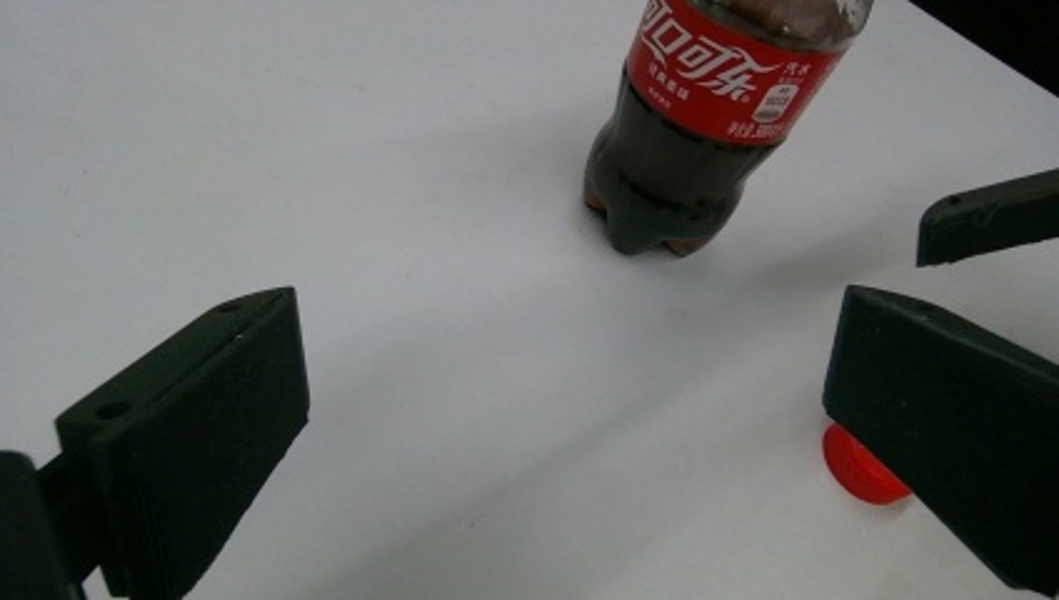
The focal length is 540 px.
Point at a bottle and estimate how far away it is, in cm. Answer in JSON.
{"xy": [733, 58], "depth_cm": 15.4}
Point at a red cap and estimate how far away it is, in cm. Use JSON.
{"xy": [862, 473], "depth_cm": 18.1}
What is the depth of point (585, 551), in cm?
15.7
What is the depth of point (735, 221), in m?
0.253
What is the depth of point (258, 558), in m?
0.140
